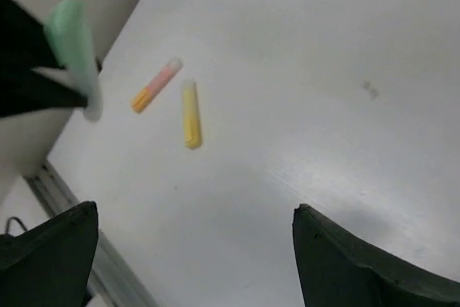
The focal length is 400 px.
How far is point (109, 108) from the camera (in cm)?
76.4
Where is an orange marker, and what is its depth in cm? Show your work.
Location: (145, 96)
Endpoints: (134, 108), (180, 60)
Apparent size = sqrt((180 - 134)^2 + (108 - 60)^2) = 66 px
Physical size ≈ 11.6 cm
Depth = focal length * physical size / apparent size = 400 * 11.6 / 66 = 70.3 cm
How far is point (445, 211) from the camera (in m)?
0.378
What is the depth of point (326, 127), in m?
0.480
